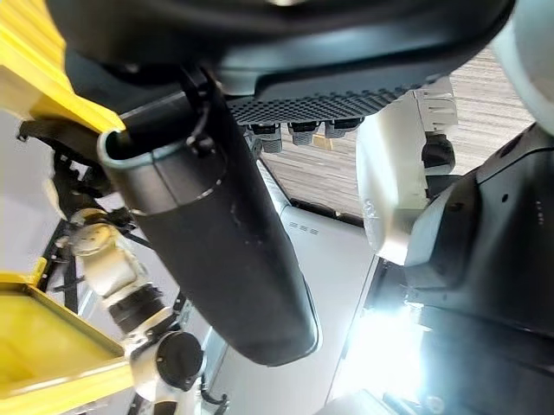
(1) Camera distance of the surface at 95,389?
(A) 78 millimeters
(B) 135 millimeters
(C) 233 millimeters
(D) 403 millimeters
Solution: D
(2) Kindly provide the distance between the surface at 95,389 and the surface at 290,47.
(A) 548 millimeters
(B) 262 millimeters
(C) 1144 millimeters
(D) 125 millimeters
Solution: A
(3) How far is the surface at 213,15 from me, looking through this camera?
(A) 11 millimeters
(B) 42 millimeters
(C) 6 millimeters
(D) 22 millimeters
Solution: B
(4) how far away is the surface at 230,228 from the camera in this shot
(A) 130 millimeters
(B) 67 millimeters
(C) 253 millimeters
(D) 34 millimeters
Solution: B
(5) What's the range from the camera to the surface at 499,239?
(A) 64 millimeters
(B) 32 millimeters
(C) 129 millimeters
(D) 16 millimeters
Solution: C
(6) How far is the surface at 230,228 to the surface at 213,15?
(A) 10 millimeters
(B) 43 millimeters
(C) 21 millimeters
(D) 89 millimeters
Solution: B
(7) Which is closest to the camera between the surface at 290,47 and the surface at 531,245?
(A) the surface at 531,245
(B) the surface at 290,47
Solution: B
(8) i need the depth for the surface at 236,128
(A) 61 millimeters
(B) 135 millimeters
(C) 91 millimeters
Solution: A
